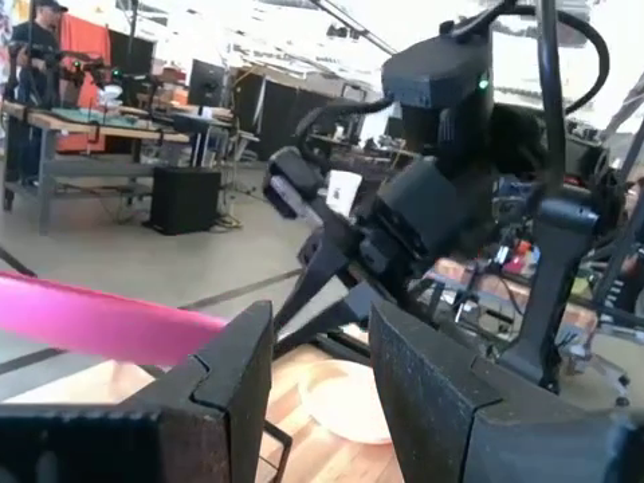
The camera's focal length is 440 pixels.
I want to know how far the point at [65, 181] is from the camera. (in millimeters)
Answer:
~3529mm
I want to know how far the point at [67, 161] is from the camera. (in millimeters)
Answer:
~3185mm
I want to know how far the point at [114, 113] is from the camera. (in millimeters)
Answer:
~3393mm
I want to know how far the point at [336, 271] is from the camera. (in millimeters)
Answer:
~271mm
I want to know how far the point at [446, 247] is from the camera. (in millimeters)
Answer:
~269mm
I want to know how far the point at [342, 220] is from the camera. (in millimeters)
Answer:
~286mm
